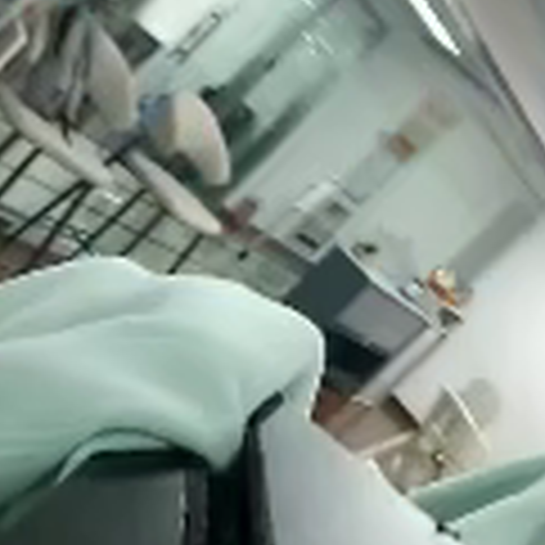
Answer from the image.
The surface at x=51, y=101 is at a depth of 2.828 meters.
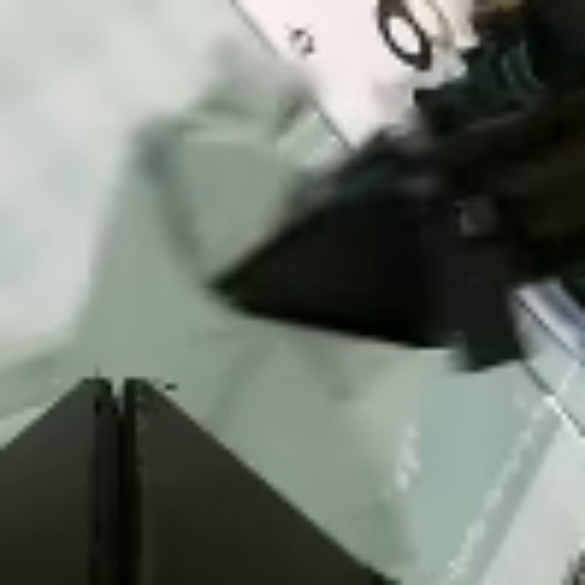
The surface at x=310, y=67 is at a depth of 0.979 meters.
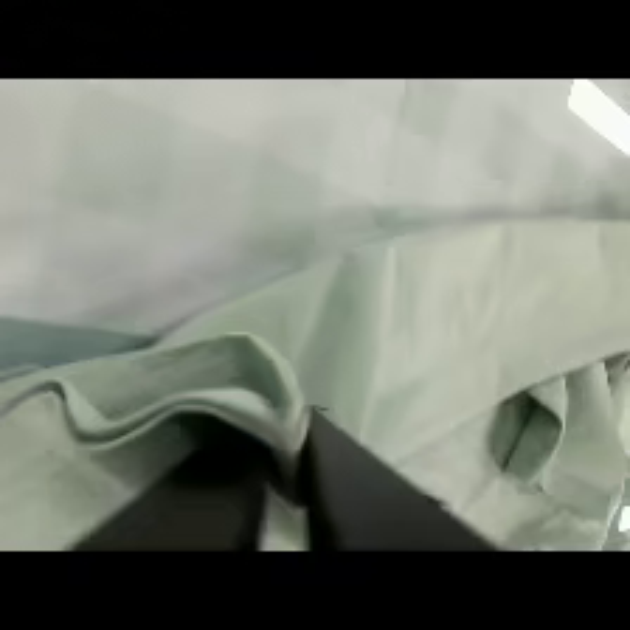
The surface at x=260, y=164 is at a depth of 0.278 meters.
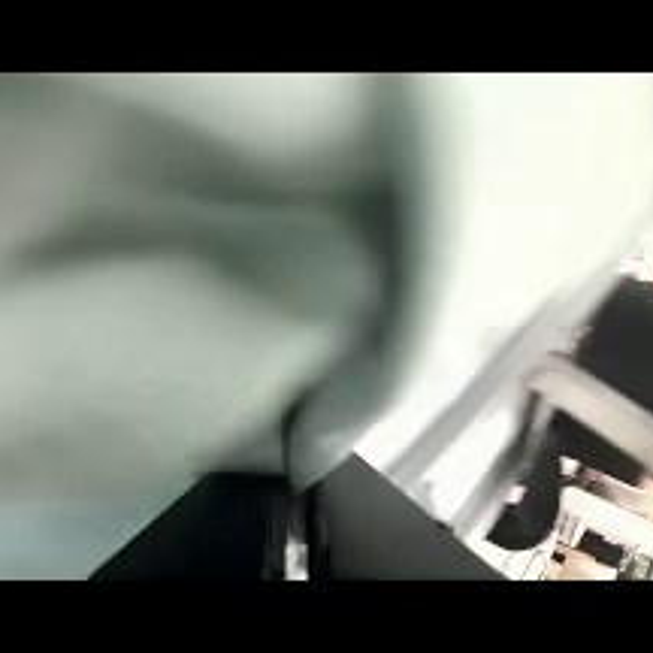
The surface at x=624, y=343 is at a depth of 0.464 meters.
